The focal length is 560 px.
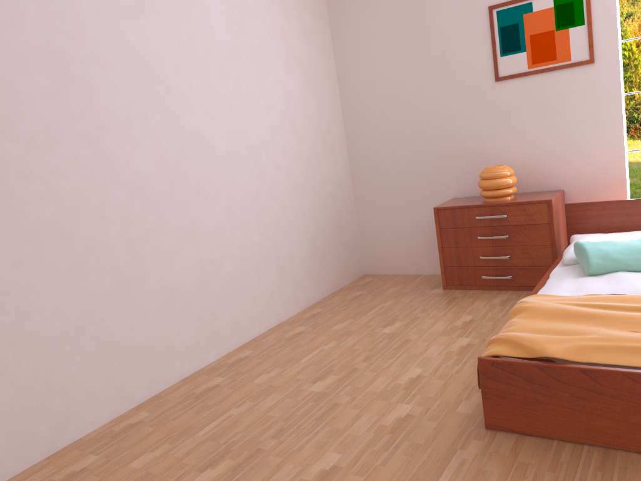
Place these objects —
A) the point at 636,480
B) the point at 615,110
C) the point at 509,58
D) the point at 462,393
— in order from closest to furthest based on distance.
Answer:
1. the point at 636,480
2. the point at 462,393
3. the point at 615,110
4. the point at 509,58

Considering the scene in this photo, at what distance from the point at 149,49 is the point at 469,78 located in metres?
2.29

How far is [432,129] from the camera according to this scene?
4324mm

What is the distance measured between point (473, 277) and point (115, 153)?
8.32 ft

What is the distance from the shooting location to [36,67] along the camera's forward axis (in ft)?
8.26

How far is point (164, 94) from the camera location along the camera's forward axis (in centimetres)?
313

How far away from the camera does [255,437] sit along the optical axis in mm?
2390

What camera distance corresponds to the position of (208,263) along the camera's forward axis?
11.1 feet

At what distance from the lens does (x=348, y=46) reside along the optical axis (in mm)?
4553

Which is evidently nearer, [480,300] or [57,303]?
[57,303]

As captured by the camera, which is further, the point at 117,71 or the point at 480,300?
the point at 480,300

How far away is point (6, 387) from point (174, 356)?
0.92 meters

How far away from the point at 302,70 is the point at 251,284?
5.65ft

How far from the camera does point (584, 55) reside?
12.0 ft

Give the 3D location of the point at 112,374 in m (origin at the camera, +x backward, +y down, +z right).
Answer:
(-2.80, 0.67, -1.04)

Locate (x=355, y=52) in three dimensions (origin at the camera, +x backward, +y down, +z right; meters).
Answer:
(-4.53, -1.54, 0.29)

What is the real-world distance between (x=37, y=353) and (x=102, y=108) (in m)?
1.22

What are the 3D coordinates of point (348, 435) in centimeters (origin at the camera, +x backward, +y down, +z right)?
(-229, 80, 12)

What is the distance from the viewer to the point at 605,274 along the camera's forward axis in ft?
9.30

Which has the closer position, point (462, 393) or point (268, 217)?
point (462, 393)

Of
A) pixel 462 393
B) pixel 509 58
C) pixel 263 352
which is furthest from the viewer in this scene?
pixel 509 58

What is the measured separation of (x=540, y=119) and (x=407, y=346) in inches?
76.4

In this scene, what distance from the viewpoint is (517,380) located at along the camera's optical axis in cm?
206
